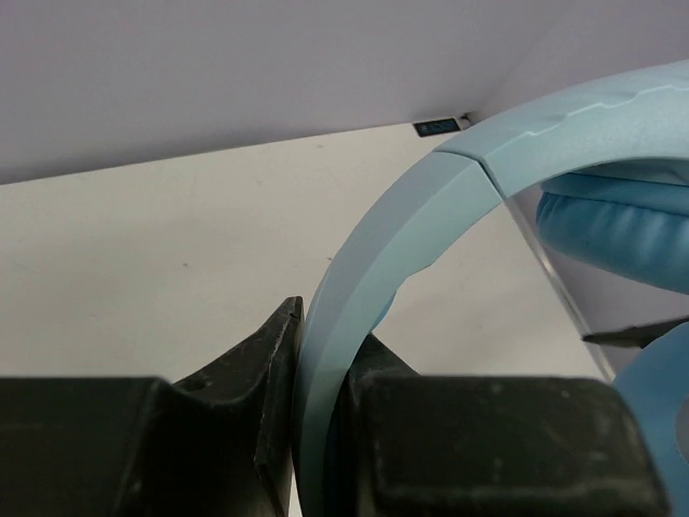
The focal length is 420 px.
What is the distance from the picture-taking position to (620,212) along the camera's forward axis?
95mm

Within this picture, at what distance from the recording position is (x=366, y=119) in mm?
749

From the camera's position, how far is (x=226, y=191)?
630mm

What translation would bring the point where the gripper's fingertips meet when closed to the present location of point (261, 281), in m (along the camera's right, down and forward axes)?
(-0.100, 0.010, 0.445)

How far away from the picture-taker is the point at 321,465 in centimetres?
9.2

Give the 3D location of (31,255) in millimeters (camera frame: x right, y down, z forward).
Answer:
(-373, -8, 512)

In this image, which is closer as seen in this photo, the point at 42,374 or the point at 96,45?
the point at 96,45

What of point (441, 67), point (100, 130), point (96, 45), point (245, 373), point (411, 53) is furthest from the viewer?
point (441, 67)

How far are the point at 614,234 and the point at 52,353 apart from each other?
0.560m

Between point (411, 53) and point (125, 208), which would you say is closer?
point (125, 208)

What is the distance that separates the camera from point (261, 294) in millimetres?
587

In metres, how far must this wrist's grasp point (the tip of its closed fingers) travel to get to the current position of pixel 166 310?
0.446

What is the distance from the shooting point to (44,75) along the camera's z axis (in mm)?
432

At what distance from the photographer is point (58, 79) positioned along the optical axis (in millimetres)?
443

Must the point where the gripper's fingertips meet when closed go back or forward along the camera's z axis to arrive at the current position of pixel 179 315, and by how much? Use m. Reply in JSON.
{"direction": "forward", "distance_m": 0.393}

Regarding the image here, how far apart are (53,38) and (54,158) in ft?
0.622

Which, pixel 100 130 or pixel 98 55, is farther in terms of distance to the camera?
pixel 100 130

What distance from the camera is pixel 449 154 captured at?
84 millimetres

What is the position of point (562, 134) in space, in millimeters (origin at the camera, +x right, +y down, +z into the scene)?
(41, -23, 77)

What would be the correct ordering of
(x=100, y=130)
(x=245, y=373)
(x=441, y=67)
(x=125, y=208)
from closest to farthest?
(x=245, y=373), (x=100, y=130), (x=125, y=208), (x=441, y=67)

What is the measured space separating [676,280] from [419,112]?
2.522 ft

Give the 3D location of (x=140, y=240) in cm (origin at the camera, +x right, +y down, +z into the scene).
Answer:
(-26.2, -2.9, 56.2)

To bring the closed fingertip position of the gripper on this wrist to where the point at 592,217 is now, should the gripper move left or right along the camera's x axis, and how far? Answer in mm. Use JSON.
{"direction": "right", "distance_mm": 66}

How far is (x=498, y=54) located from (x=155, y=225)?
2.066 feet

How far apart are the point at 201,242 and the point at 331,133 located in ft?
1.000

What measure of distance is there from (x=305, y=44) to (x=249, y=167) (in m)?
0.202

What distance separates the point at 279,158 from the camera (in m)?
0.681
